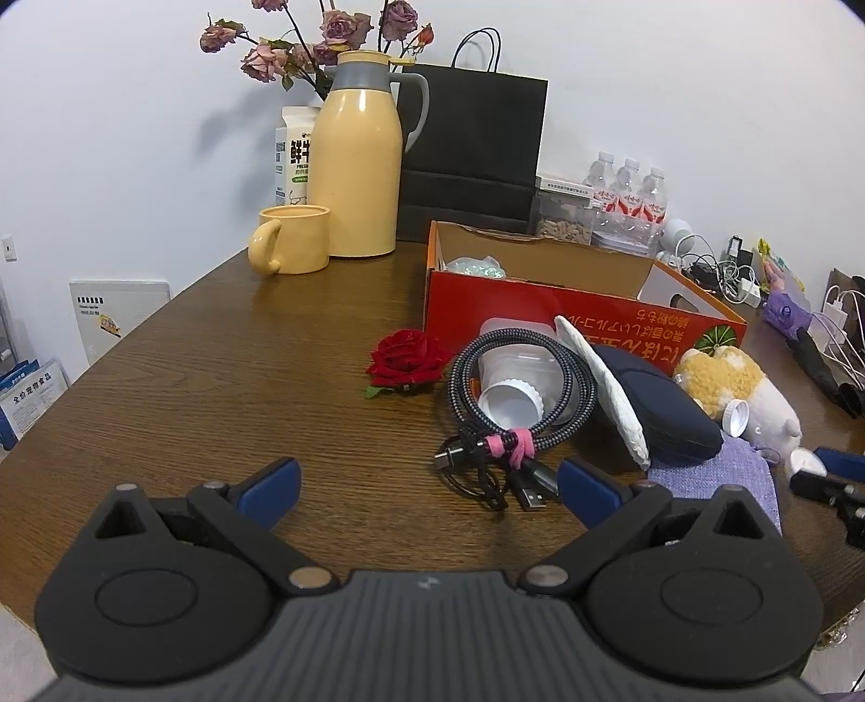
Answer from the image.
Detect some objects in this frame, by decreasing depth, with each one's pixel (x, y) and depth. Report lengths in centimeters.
1. clear plastic container: [560, 206], 64.0 cm
2. black paper bag: [473, 162], 62.7 cm
3. white milk carton: [293, 135], 54.0 cm
4. yellow mug: [288, 239], 46.0 cm
5. red cardboard box: [642, 306], 30.8 cm
6. red rose: [404, 358], 27.1 cm
7. plush toy: [725, 377], 25.8 cm
8. white bottle cap: [736, 415], 25.0 cm
9. white bottle cap: [511, 404], 23.7 cm
10. black braided cable: [466, 409], 22.9 cm
11. purple cloth: [737, 462], 21.0 cm

